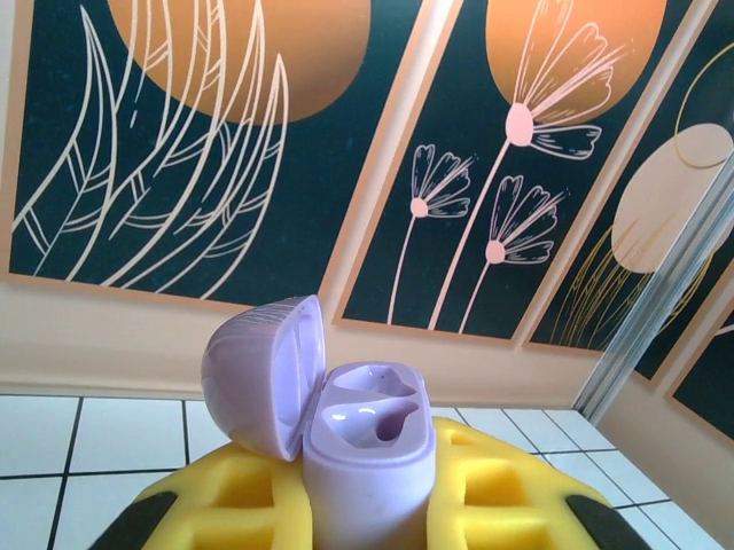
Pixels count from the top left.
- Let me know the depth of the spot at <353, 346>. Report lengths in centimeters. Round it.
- About 61 centimeters.
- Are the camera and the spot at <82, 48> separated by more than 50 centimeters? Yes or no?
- No.
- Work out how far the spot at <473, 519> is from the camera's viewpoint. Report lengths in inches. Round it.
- About 2 inches.
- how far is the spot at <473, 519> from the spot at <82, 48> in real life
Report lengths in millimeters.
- About 452 millimeters.
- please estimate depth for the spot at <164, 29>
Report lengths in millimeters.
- About 383 millimeters.
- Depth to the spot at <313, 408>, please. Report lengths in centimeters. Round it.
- About 8 centimeters.
